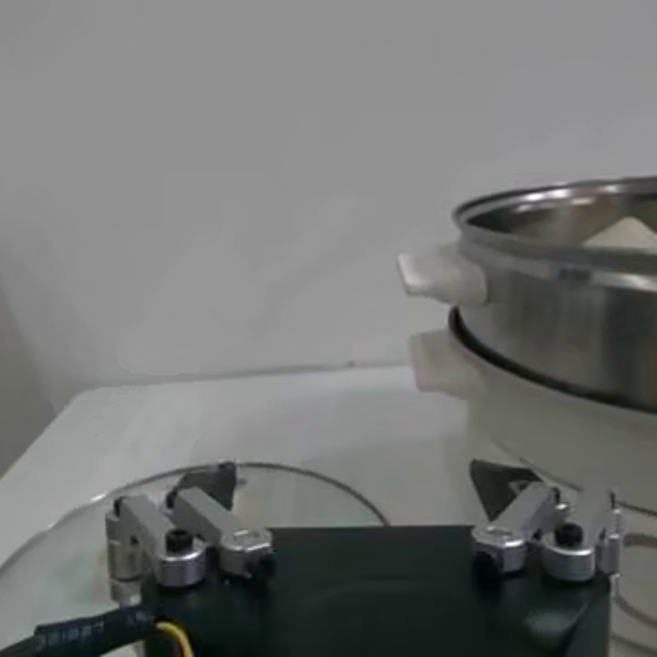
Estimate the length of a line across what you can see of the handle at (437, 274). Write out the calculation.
Physical span ≈ 4.8 cm
Edges: (400, 274), (484, 274)
Apparent span = 484 − 400 = 84 px
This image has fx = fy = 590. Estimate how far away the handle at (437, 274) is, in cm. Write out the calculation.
Distance = focal length × physical span ÷ apparent span = 590 × 4.8 ÷ 84 = 33.7 cm
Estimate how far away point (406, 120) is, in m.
0.610
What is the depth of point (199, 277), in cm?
66.8
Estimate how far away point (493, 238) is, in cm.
30.8
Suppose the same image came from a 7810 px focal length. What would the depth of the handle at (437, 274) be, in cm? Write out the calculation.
Distance = focal length × physical span ÷ apparent span = 7810 × 4.8 ÷ 84 = 446.3 cm
